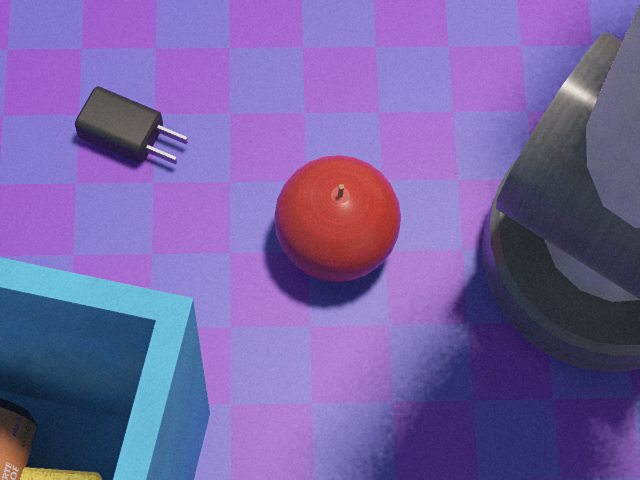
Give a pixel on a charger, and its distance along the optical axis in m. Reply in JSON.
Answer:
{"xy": [123, 126], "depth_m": 0.728}

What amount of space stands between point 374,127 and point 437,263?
0.274ft

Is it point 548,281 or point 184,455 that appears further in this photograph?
point 548,281

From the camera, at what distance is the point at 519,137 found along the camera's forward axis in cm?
75.4

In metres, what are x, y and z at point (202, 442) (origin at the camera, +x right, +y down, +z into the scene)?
(-0.057, 0.098, 0.683)

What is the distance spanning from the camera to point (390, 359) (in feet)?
2.31

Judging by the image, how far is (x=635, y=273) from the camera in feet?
2.01

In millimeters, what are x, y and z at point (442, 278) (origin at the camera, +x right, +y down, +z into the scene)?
(63, 20, 722)

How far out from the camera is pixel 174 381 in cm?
53.0

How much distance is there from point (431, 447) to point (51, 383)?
0.19 m

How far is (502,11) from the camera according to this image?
78.2 centimetres

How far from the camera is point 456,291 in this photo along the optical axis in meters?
0.72

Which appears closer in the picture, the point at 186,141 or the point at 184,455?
the point at 184,455

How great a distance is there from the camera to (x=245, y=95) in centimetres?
75.8

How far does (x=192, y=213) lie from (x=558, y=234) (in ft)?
0.66

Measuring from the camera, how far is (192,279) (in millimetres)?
717

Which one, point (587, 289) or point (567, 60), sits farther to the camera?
point (567, 60)

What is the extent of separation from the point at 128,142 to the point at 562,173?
236mm
